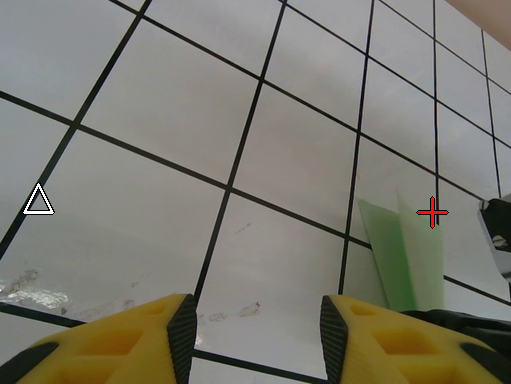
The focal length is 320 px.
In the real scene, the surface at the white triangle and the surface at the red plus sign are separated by 30.8 centimetres, point to point.
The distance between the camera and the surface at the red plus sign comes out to 29.2 centimetres.
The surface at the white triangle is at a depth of 16.4 centimetres.
